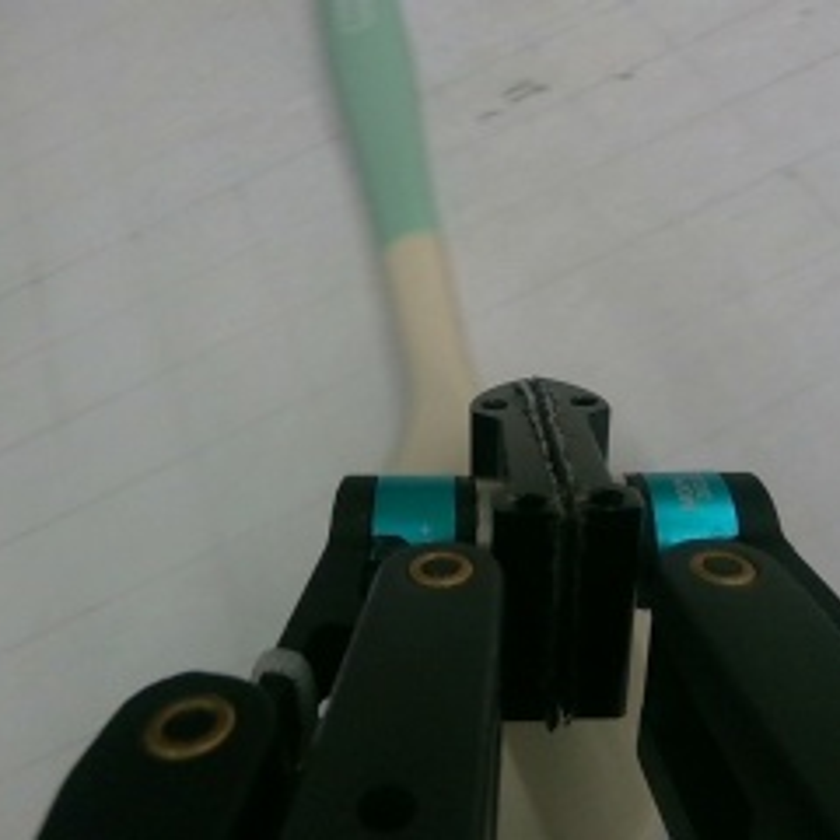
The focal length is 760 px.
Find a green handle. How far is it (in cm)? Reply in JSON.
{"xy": [369, 110], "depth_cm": 16.5}
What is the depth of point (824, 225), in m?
0.128
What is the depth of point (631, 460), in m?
0.116
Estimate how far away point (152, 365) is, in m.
0.148
